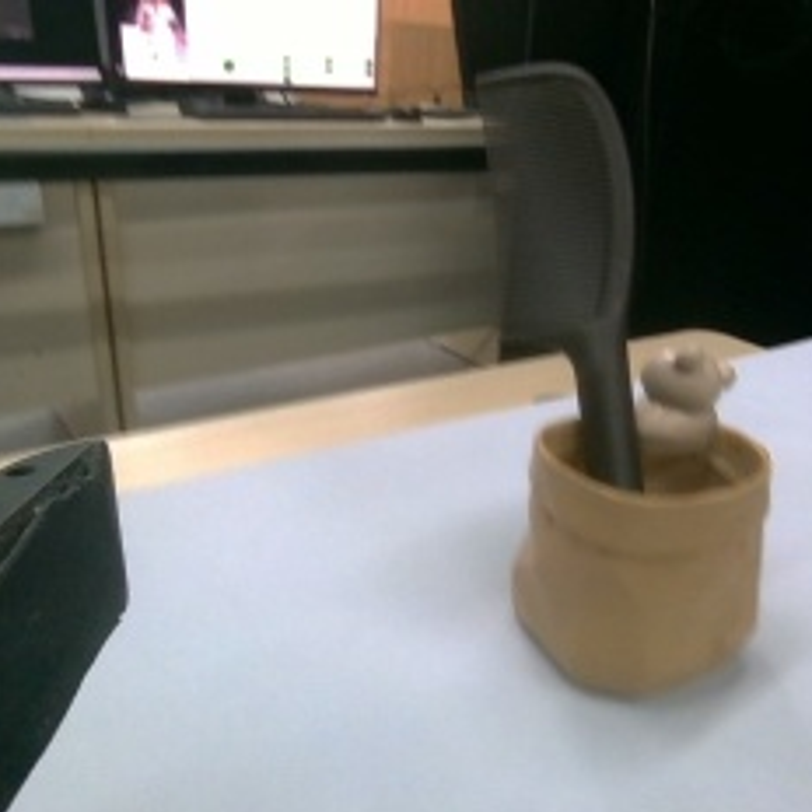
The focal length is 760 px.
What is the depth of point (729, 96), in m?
1.109
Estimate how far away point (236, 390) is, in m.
1.855
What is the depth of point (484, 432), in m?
0.425
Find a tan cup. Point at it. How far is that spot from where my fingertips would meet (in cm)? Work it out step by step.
Where the fingertips would meet: pixel (467, 470), depth ≈ 11.4 cm
Tan cup: pixel (635, 565), depth ≈ 22.6 cm
Ahead = object depth − fingertip depth = 22.6 − 11.4 = 11.2 cm
Right of the fingertips ≈ 6.0 cm
Down from the fingertips ≈ 3.6 cm
Distance = √(ahead² + right² + down²) = √(11.2² + 6.0² + 3.6²) = 13.2 cm
